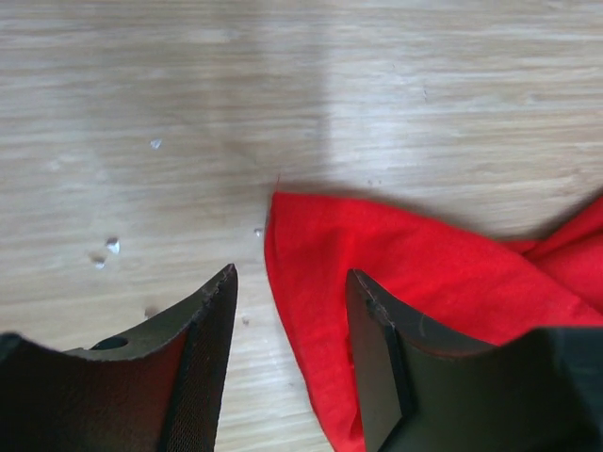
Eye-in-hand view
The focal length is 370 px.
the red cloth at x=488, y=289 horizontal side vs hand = right
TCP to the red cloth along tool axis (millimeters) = 16
